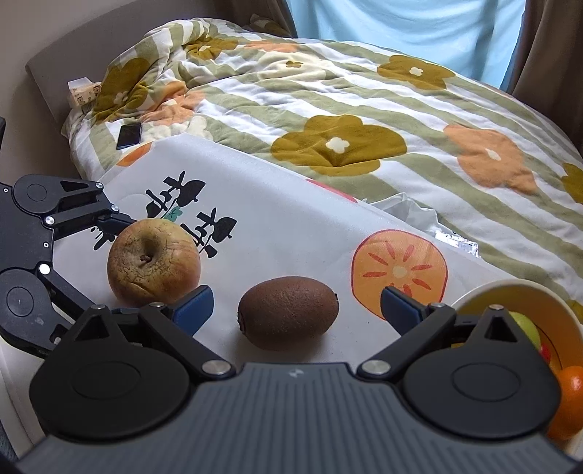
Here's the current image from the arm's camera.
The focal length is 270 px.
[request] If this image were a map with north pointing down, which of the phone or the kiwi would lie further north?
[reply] the kiwi
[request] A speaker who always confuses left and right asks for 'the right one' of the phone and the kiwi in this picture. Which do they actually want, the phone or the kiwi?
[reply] the phone
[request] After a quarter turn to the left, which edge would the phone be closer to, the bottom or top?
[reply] bottom
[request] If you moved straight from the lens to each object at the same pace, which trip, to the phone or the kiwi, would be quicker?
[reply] the kiwi
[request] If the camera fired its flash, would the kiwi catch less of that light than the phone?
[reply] no
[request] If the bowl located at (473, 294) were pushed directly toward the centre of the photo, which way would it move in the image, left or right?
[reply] left
